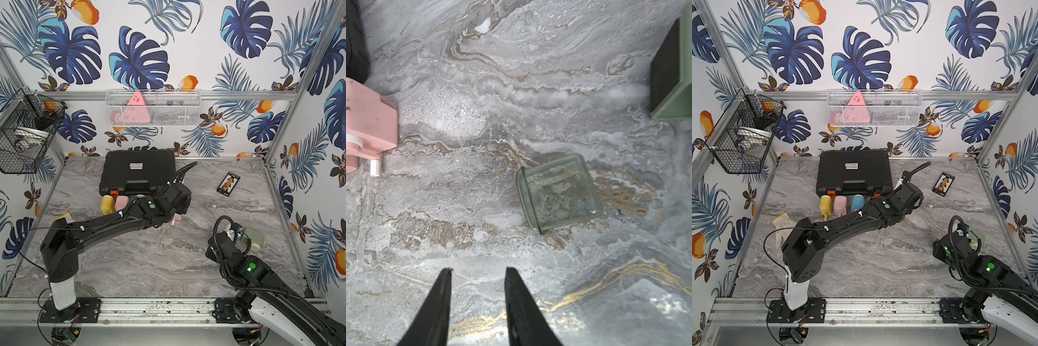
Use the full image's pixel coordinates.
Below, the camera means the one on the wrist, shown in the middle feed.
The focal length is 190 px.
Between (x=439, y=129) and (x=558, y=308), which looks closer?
(x=558, y=308)

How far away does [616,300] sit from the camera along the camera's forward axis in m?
0.169

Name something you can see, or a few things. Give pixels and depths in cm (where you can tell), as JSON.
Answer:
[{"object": "clear tray", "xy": [559, 193]}, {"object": "table", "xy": [481, 89], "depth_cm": 22.4}]

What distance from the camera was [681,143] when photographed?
0.175 metres

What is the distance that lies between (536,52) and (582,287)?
21.4 centimetres

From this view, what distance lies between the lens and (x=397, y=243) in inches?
8.69

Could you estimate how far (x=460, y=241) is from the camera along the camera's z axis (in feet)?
0.665

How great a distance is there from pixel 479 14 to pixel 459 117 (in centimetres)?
13.0

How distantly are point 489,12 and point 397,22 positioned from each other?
0.568 ft

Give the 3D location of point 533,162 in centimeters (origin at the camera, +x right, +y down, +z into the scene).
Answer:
(1.2, -1.0, 19.8)

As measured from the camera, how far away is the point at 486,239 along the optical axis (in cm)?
19.7

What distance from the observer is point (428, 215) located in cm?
21.6

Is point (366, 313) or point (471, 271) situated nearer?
point (471, 271)

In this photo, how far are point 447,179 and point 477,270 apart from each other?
98mm

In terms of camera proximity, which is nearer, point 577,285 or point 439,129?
point 577,285

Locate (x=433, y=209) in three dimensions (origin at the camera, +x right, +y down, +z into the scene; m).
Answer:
(-0.103, 0.040, 0.216)

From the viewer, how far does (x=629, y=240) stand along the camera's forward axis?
173 mm

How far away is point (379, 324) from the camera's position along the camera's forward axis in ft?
0.692
